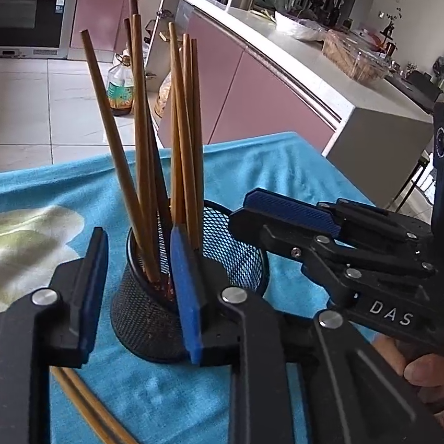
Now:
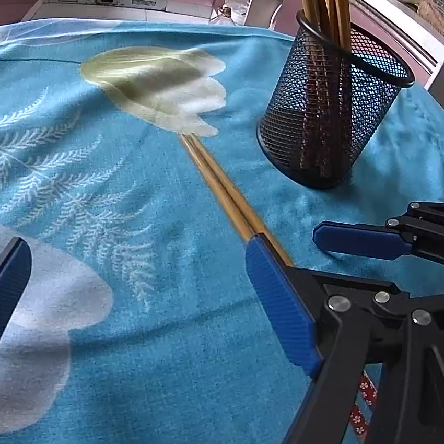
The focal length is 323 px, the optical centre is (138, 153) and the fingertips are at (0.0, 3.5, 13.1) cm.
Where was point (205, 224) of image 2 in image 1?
[61, 420]
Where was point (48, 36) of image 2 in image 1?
out of view
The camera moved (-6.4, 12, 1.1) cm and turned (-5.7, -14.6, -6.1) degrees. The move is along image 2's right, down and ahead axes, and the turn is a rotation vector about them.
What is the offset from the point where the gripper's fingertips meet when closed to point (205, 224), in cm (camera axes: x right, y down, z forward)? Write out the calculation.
Same point in image 1: (61, 420)
Lens distortion: too large to triangulate
Depth by eye ≈ 17.2 cm
Right of the camera ≈ 3.7 cm
Down from the camera ≈ 3.9 cm
From the fingertips = (right, down, depth) − fingertips = (3.7, 3.9, 17.2) − (0.0, 3.5, 13.1) = (3.7, 0.4, 4.1) cm
Between the fingers? no
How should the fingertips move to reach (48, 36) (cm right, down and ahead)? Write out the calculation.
Same point in image 1: out of view, so can't triangulate
Depth by eye ≈ 28.3 cm
Right of the camera ≈ -8.5 cm
Down from the camera ≈ -11.1 cm
From the fingertips = (right, down, depth) − fingertips = (-8.5, -11.1, 28.3) − (0.0, 3.5, 13.1) = (-8.5, -14.6, 15.2) cm
Between the fingers? no
